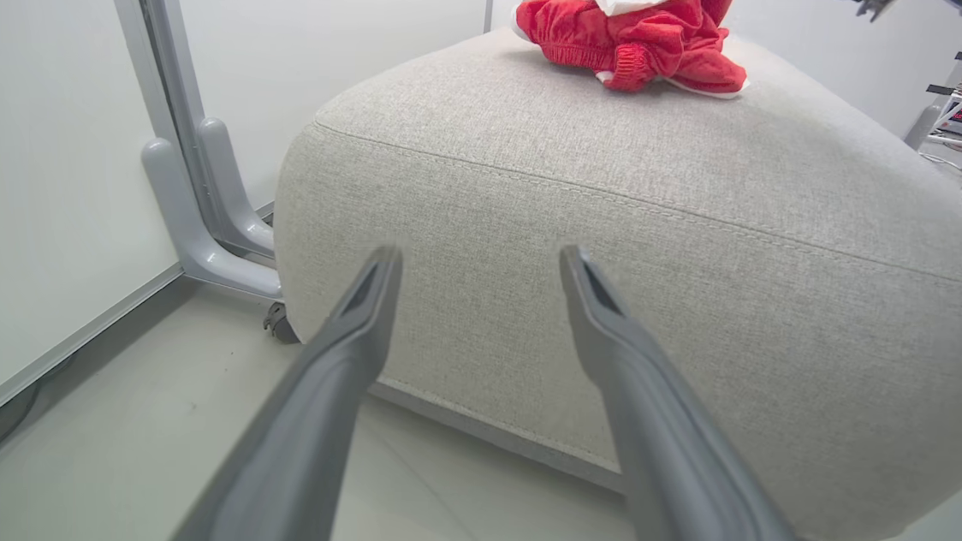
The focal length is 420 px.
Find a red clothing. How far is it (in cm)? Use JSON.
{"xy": [659, 41], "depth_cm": 30.7}
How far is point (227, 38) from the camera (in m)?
0.53
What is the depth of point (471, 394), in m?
0.34
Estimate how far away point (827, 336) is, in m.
0.23
